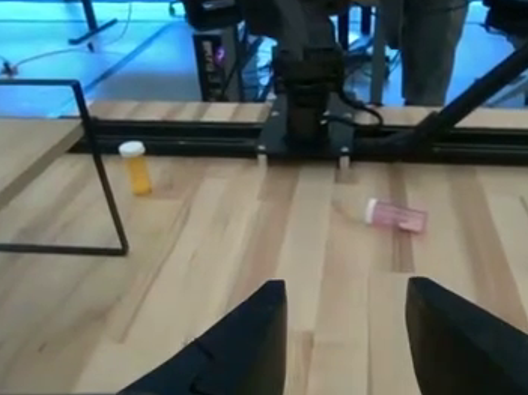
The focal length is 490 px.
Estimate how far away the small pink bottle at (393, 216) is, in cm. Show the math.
Actual size ≈ 6.3 cm
Endpoints: (366, 210), (424, 224)
Size in pixels = √((424 − 366)² + (224 − 210)²) = 60 px
Depth = focal length × actual size / size in pixels = 490 × 6.3 / 60 = 51.5 cm
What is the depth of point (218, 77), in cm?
251.3
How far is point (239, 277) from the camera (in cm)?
46.3
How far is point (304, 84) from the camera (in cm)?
60.0
